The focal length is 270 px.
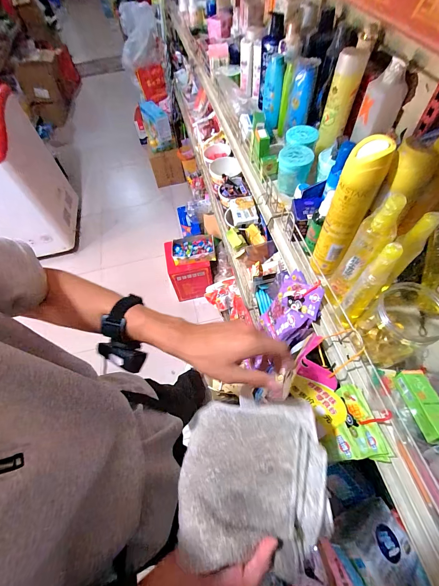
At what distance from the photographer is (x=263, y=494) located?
315 millimetres

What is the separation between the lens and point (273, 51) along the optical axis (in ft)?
2.387

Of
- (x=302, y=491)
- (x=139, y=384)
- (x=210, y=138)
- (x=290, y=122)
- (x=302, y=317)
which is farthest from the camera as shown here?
(x=210, y=138)

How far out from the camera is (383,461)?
0.371 m

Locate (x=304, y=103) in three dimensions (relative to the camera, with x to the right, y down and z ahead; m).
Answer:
(0.205, -0.458, 0.652)

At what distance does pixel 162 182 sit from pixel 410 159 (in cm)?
223.8

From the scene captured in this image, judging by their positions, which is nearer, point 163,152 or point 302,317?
point 302,317

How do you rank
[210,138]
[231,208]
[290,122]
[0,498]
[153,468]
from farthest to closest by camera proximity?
[210,138], [231,208], [290,122], [153,468], [0,498]

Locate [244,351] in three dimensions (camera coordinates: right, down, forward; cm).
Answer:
(3.1, 7.3, 33.6)

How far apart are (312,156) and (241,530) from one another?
25.45 inches

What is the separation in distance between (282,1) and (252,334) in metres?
1.034

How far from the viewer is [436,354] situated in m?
0.429

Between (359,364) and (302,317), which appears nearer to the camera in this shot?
(359,364)

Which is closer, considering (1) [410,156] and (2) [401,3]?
(2) [401,3]

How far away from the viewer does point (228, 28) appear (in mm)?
1172

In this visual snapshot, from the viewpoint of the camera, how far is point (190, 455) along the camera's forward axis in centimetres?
35.4

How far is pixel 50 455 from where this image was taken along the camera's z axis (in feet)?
0.854

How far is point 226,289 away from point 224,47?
921mm

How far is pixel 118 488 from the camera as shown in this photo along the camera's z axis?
0.361 metres

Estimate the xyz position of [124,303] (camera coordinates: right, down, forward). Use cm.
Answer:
(-13.4, 1.5, 38.0)

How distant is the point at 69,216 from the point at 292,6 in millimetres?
1766

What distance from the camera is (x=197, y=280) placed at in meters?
1.551

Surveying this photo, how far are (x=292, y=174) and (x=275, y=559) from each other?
63.2cm
